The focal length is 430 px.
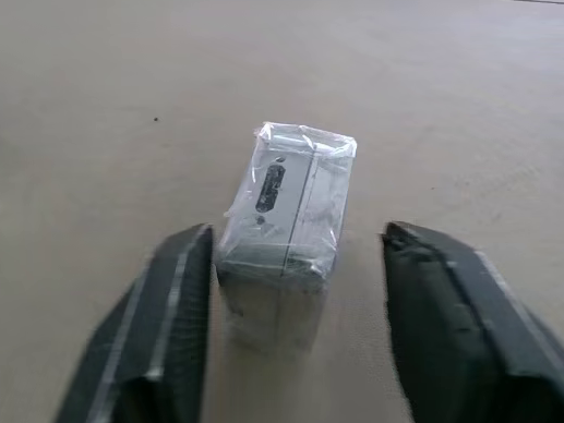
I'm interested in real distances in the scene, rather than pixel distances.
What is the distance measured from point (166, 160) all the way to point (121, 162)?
15mm

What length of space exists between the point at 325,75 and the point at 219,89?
4.5 centimetres

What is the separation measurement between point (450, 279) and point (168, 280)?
0.048 m

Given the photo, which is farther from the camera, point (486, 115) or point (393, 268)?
point (486, 115)

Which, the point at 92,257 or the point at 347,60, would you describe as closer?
the point at 92,257

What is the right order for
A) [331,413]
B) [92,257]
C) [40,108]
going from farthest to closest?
[40,108] > [92,257] > [331,413]

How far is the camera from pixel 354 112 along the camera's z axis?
16.9 centimetres

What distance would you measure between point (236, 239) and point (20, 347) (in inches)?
2.58

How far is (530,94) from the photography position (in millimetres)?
182

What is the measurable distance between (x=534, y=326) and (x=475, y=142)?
0.111 m

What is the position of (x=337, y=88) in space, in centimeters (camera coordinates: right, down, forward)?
(2.3, -5.0, 17.8)

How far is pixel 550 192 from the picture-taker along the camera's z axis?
0.149 metres

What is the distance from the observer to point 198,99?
169 millimetres

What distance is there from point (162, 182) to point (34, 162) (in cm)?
4.6

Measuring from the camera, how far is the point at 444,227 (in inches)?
5.37

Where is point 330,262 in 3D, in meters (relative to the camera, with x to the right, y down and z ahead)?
(0.010, 0.010, 0.089)

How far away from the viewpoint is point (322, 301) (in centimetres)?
10.2

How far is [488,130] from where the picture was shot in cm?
16.6

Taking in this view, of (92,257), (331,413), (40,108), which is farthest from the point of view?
(40,108)

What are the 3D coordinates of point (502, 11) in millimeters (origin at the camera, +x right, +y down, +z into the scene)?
(113, -103, 224)

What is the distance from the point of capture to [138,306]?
67 millimetres

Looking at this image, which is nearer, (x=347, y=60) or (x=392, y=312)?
(x=392, y=312)

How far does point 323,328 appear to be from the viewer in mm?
111
